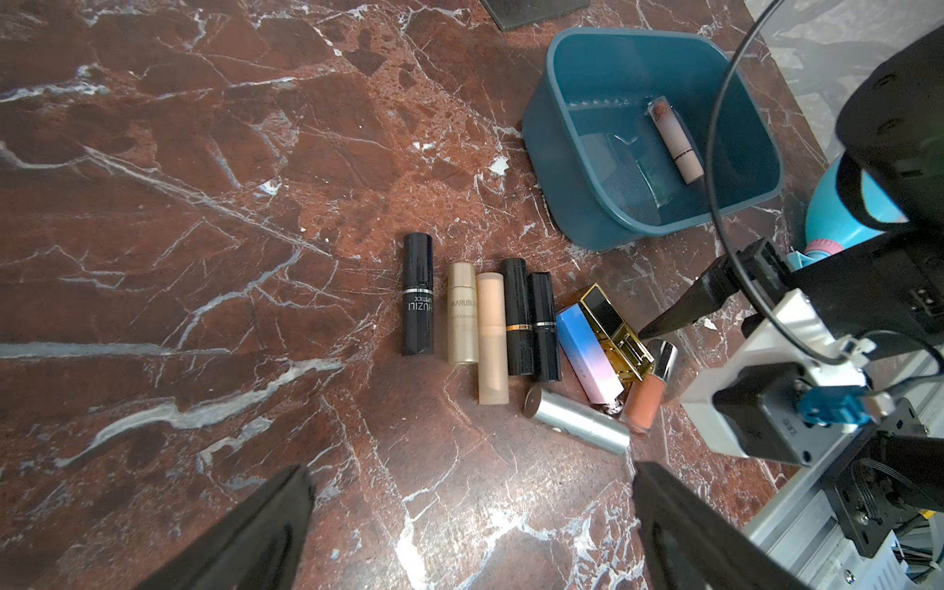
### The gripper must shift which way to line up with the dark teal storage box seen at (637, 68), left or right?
Right.

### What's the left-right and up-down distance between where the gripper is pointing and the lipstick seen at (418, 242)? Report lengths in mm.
Left by 34 millimetres / up by 17 millimetres.

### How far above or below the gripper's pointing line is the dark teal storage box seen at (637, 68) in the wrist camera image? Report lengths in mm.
Up by 125 millimetres.

